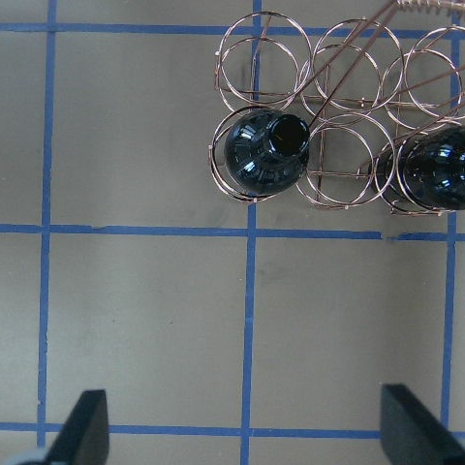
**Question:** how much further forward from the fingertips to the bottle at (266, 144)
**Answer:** Roughly 5.2 in.

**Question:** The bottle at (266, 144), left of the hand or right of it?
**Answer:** Right.

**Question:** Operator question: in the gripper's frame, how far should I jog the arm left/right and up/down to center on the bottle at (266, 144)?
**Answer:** 1.0 in to the right; 4.0 in up.

